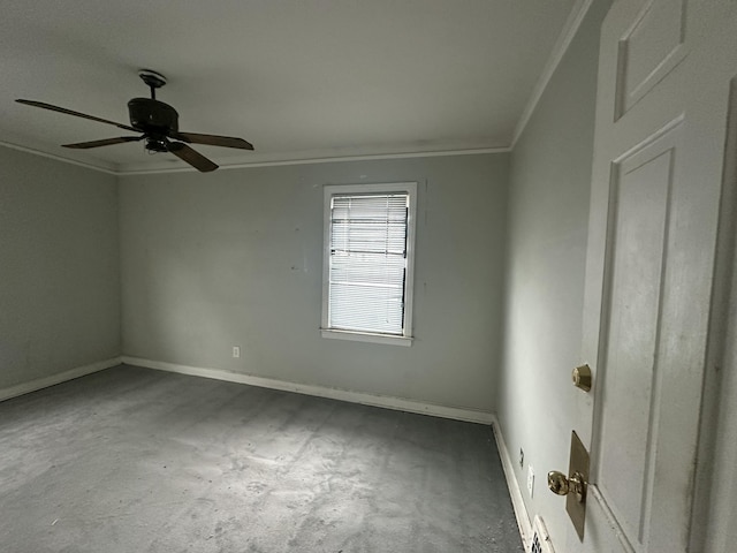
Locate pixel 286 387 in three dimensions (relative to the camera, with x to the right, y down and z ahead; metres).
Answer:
(-0.86, 1.16, 3.29)

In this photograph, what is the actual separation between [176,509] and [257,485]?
425 millimetres

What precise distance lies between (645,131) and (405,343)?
252 cm

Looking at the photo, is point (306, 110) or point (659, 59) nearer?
point (659, 59)

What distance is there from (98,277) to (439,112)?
13.3 ft

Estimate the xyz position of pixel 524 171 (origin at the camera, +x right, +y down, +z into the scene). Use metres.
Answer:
(1.01, -0.68, 2.04)

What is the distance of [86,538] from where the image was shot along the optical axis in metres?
1.55

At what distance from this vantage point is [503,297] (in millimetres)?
2617

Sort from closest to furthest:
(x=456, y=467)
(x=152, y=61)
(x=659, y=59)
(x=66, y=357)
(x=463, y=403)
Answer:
(x=659, y=59) → (x=152, y=61) → (x=456, y=467) → (x=463, y=403) → (x=66, y=357)

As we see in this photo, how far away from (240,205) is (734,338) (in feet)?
11.7

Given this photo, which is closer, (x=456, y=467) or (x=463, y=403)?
(x=456, y=467)

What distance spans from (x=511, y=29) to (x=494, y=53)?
0.17 metres

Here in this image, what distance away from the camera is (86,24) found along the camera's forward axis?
1411mm

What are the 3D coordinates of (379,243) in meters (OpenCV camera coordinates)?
(0.10, -0.31, 2.94)

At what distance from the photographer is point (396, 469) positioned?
2137 mm

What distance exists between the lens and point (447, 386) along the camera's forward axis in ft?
9.34

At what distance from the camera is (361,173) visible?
9.66 ft

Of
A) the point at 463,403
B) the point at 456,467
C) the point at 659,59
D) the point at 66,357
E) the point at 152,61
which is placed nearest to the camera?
the point at 659,59

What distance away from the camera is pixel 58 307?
329 cm

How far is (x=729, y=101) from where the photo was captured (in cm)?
36

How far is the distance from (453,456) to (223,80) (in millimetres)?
2877

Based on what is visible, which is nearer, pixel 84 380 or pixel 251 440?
pixel 251 440

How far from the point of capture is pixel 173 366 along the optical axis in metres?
3.71
